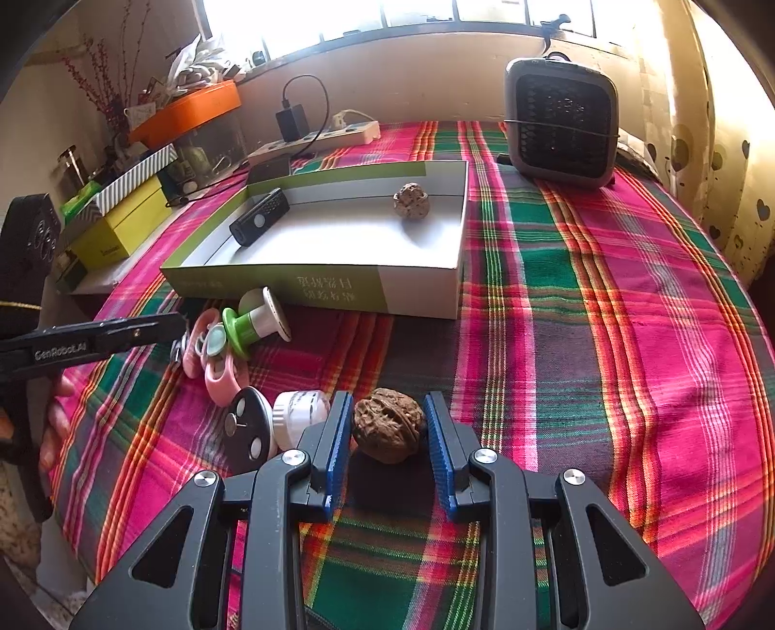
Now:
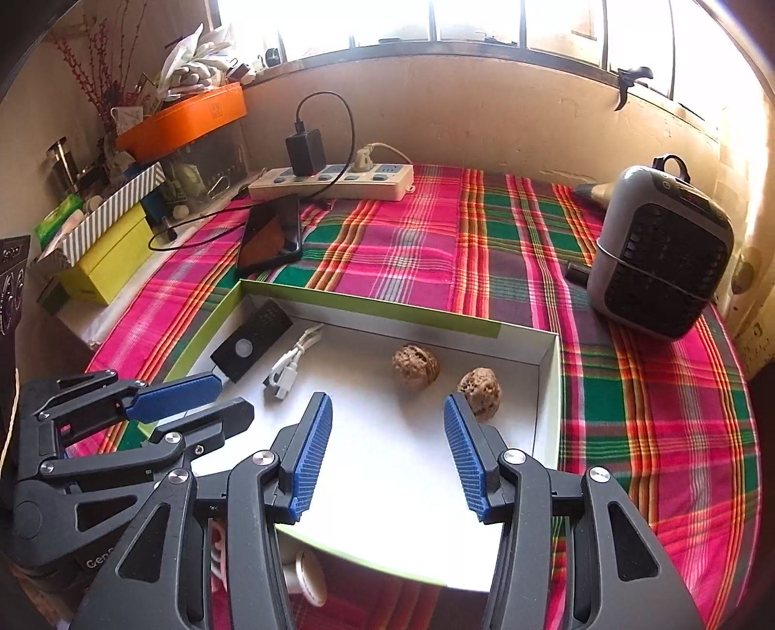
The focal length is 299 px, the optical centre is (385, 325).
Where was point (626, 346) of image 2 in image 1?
[551, 189]
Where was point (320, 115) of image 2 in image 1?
[301, 95]
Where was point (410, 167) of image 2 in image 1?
[375, 122]
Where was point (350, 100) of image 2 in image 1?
[325, 80]
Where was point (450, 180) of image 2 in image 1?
[409, 129]
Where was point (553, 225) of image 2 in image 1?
[492, 141]
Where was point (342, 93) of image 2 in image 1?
[317, 75]
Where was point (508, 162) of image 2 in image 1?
[460, 113]
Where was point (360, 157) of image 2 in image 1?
[335, 120]
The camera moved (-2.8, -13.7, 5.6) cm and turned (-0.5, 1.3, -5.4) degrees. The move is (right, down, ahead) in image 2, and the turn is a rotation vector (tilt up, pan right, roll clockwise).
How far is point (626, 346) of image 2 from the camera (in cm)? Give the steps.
Match in image 1: (551, 189)
Lens distortion: too large to triangulate
Depth ≈ 18.6 cm
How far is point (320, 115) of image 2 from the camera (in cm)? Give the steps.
Match in image 1: (301, 95)
Lens distortion: too large to triangulate
Depth ≈ 43.5 cm
